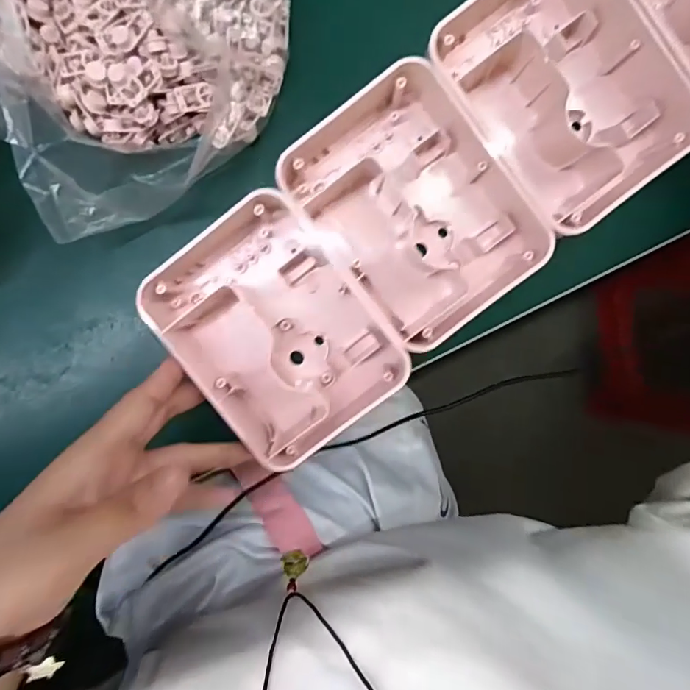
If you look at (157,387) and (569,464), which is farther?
(569,464)

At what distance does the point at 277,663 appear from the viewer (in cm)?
23.2

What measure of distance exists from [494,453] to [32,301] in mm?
771

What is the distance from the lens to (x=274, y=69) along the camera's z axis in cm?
25.8

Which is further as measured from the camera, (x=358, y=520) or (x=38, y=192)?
(x=358, y=520)

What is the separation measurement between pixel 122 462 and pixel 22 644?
8.0 cm

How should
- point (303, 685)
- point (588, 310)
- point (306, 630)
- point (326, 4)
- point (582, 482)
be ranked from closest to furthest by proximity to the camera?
point (303, 685) → point (306, 630) → point (326, 4) → point (582, 482) → point (588, 310)

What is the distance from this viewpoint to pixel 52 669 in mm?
212

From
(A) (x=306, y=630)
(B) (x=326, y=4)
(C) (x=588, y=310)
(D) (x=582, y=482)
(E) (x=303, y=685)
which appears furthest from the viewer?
(C) (x=588, y=310)

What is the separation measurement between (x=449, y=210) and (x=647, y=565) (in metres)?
0.222

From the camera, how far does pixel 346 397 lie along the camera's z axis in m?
0.290

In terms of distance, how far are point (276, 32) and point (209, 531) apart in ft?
1.188

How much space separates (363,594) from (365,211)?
0.219 m

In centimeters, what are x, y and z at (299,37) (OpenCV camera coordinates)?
(-3.4, -22.6, 34.4)

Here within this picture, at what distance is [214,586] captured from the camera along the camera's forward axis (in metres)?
0.361

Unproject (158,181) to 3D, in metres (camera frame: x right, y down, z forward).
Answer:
(-0.104, -0.091, 0.261)

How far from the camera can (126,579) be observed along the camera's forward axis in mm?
421

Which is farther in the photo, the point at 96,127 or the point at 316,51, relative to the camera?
the point at 316,51

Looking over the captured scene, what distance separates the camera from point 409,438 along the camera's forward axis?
455 mm

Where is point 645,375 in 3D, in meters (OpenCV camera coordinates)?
(0.543, 0.055, 0.860)

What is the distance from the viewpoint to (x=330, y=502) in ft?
1.299

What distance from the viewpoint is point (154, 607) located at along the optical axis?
376mm

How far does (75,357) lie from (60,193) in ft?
0.330
